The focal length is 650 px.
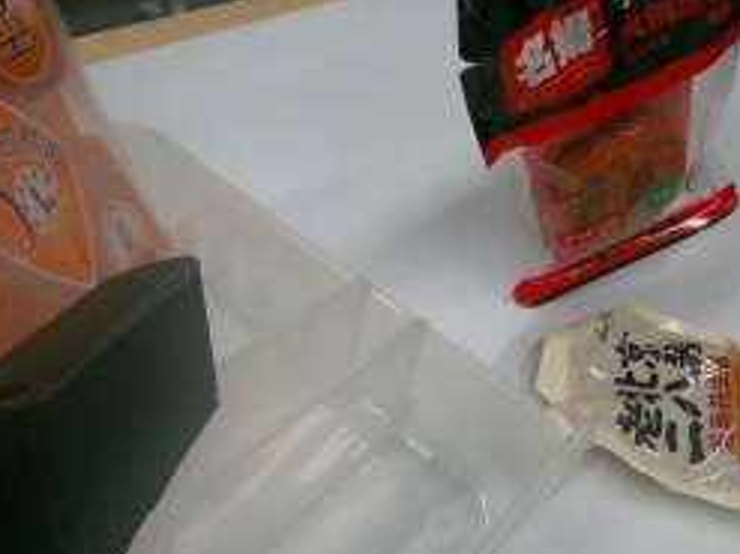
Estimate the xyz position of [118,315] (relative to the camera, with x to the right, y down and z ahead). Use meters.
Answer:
(-0.029, 0.005, 0.079)

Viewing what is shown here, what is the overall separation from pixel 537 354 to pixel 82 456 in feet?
0.748

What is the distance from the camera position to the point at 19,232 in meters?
0.183

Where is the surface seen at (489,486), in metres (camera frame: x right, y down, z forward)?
(0.042, 0.074, 0.222)

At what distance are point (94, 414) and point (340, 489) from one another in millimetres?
165

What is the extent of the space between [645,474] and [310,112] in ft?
0.924

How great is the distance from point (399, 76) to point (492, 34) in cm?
23.9

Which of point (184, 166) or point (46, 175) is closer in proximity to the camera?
point (46, 175)

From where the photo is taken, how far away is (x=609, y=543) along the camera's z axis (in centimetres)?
21.2

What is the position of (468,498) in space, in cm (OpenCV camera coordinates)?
(3.5, 7.8, 22.3)

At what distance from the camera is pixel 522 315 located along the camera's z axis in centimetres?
28.9

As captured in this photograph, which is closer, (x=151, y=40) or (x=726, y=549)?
(x=726, y=549)

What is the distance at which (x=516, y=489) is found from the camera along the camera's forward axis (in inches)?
8.39

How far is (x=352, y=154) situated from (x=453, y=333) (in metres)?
0.138

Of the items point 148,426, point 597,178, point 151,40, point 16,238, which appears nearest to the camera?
point 148,426

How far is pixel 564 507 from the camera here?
22.2 cm

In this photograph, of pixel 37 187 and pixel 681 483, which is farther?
pixel 681 483

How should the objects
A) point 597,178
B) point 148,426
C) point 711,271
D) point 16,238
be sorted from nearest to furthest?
1. point 148,426
2. point 16,238
3. point 597,178
4. point 711,271

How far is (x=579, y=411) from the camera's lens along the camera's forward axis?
0.768 feet

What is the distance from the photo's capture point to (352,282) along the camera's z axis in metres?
0.203

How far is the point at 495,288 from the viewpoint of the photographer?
301 millimetres

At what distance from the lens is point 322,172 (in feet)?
1.171

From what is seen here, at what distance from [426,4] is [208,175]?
13.72 inches
